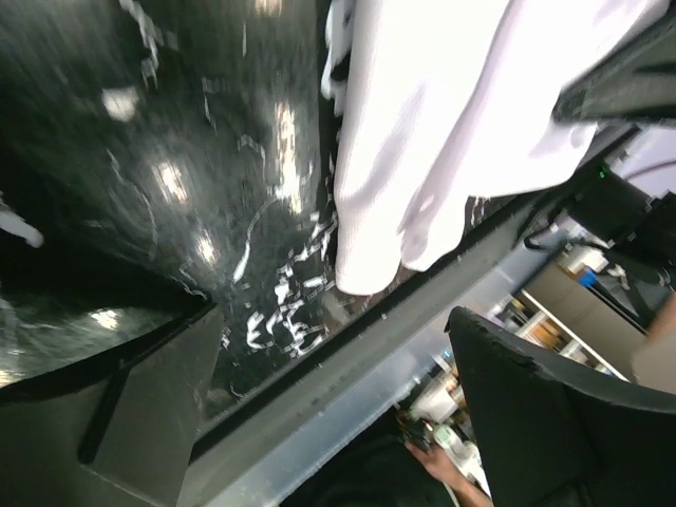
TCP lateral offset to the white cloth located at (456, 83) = Right: 38 mm.
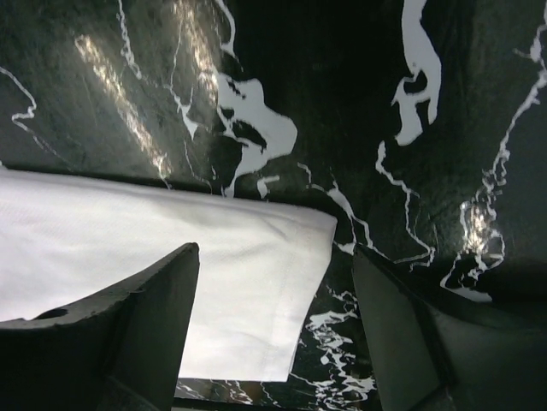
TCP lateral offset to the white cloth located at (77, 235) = Left: 108 mm.
